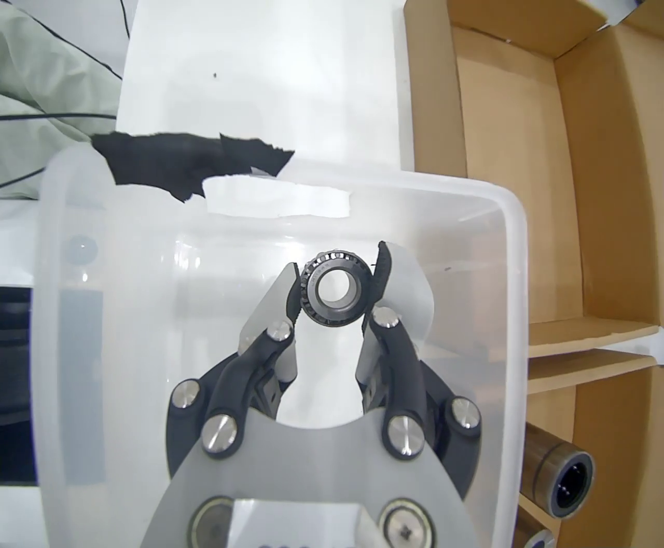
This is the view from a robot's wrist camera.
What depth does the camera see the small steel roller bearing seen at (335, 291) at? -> 0.193m
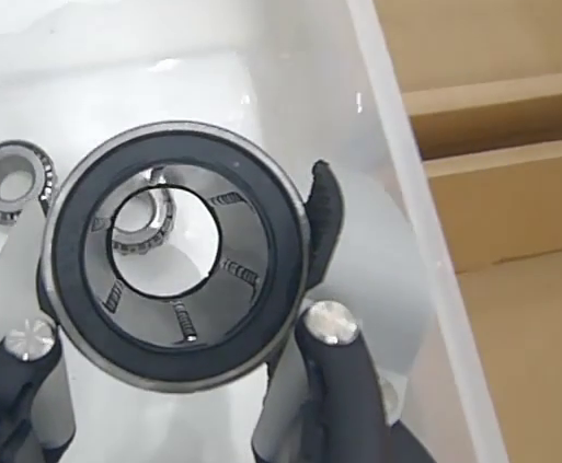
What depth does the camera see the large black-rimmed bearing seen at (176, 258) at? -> 0.230m
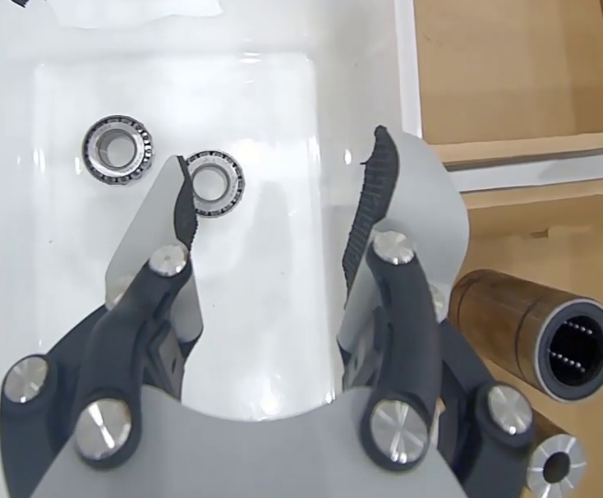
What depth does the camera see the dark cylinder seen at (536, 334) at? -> 0.196m
